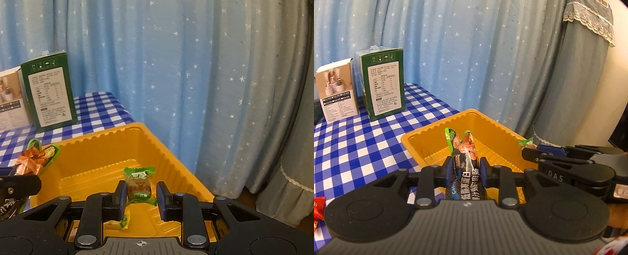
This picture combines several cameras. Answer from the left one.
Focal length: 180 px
Find out if the yellow tray seen at (x=168, y=154) is farther than 55 centimeters from the camera
Return a boolean. false
What distance separates pixel (x=25, y=106) from the yellow tray seen at (x=168, y=154)? Use cm. Reply in plain English. roughly 47.2 centimeters
Tell me the distance from the viewpoint to pixel (x=27, y=45). Use cm. Reply in plain English. It's about 54.1 centimeters away.
Estimate how far from the lens pixel (x=169, y=166) is. Use cm. Reply in plain English. Approximately 26.5 centimeters.
please estimate depth for pixel (x=100, y=125)
Use cm. Reply in plain English. I'd say 47.8 centimeters.
So how far is pixel (x=42, y=57) from pixel (x=169, y=166)? Use cm. Reply in plain English. About 39.3 centimeters.
Who's closer to the camera, pixel (x=13, y=134) or pixel (x=140, y=212)? Reply in plain English. Pixel (x=140, y=212), I think.
Can you tell how far pixel (x=42, y=57) is from the camera? Use cm. Reply in plain English. Its depth is about 37.7 centimeters.
